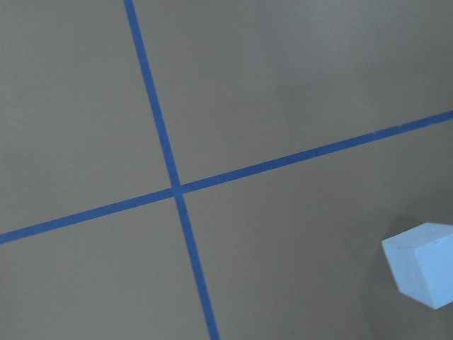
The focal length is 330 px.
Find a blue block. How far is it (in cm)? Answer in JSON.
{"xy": [419, 254], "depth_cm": 32.4}
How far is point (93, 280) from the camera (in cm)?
35.5
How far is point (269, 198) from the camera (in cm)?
37.2
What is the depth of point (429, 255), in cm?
32.4
